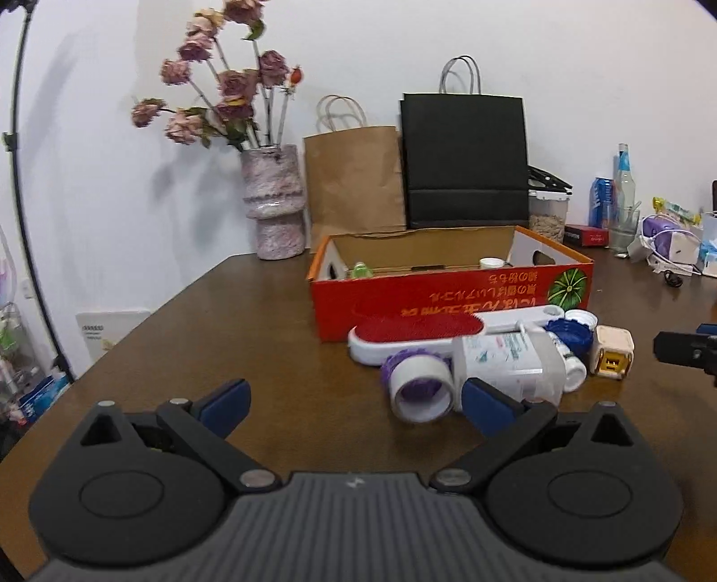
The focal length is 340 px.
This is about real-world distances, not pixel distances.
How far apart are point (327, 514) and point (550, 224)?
0.75 metres

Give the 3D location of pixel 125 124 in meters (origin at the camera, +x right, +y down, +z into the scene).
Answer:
(-0.658, -0.497, 0.686)

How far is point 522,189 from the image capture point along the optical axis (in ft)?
1.96

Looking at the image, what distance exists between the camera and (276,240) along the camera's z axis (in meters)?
0.69

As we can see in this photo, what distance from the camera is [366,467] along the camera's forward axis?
0.20m

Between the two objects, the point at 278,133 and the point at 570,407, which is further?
the point at 278,133

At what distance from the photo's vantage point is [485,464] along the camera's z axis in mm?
63

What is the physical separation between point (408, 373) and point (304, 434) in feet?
0.29

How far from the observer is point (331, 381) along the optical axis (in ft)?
0.95

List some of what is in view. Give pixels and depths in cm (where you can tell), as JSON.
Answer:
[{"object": "brown paper bag", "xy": [354, 179], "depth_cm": 66.8}, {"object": "blue lid", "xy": [569, 336], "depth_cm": 27.5}, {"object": "small green-capped bottle", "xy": [361, 270]}, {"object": "clear plastic bottle", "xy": [511, 363]}, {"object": "red cardboard box", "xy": [448, 300], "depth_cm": 33.2}, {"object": "white cap", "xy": [491, 263]}]

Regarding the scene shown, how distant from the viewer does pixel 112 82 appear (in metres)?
0.63

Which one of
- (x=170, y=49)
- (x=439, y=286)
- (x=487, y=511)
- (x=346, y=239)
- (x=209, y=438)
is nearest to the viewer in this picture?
(x=487, y=511)

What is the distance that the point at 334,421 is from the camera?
0.24m

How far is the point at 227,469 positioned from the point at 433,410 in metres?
0.20

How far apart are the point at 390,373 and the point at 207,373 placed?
0.610ft

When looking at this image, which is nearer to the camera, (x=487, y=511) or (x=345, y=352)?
(x=487, y=511)

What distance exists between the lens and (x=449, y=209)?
2.074ft

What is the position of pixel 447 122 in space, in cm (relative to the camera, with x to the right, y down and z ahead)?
(17.8, -34.3, 57.2)
